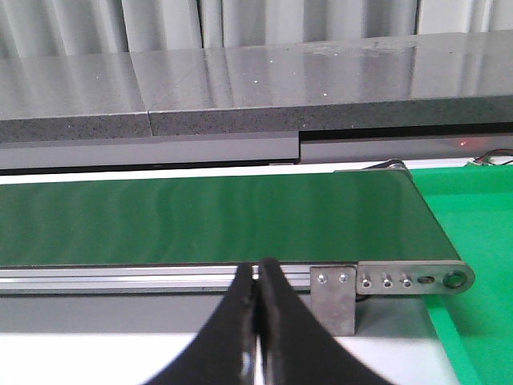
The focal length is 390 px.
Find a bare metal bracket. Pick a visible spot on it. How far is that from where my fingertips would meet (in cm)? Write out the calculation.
Where the fingertips would meet: at (264, 291), depth ≈ 11.7 cm
Bare metal bracket: at (332, 282), depth ≈ 29.6 cm
Forward = object depth - fingertip depth = 29.6 - 11.7 = 17.9 cm
Right of the fingertips ≈ 5.6 cm
Down from the fingertips ≈ 4.3 cm
Distance = √(forward² + right² + down²) = √(17.9² + 5.6² + 4.3²) = 19.2 cm
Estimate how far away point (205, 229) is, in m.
0.345
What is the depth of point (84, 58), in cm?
108.5
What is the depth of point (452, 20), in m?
1.055
